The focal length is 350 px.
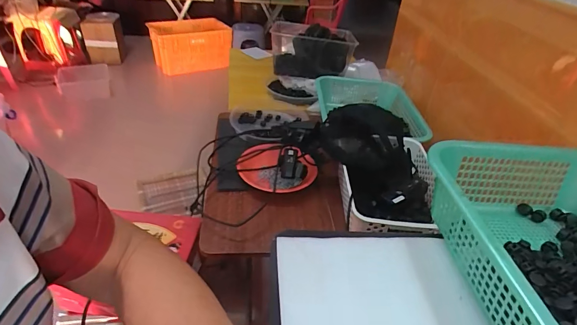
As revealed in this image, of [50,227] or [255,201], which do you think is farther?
[255,201]

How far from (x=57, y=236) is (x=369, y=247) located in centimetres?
33.5

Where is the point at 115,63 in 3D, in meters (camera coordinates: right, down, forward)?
(-1.282, -0.735, 2.594)

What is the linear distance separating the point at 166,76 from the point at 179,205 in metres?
1.637

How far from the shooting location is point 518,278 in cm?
30.4

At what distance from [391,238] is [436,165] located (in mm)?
109

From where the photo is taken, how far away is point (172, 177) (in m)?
1.168

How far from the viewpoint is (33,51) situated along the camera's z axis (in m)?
2.173

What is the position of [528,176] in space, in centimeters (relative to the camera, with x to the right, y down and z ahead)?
(35.2, 2.1, 51.4)

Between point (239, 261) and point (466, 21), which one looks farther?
point (466, 21)

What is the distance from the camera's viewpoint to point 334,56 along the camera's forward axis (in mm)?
1278

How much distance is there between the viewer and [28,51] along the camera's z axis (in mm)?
2170

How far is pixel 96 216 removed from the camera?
12.38 inches

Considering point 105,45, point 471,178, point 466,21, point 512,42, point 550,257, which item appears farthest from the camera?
point 105,45

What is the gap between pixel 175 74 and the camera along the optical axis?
8.203 feet

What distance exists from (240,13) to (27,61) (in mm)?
1418

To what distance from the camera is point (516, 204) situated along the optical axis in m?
0.530

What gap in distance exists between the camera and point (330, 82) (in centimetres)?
124.2

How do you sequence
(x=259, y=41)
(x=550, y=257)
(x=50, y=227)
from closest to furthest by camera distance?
(x=50, y=227)
(x=550, y=257)
(x=259, y=41)

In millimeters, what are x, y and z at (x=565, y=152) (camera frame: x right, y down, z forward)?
(401, -15, 506)

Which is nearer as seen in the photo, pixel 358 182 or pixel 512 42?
pixel 358 182

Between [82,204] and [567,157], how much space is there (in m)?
0.623

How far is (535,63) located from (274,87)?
0.798 m
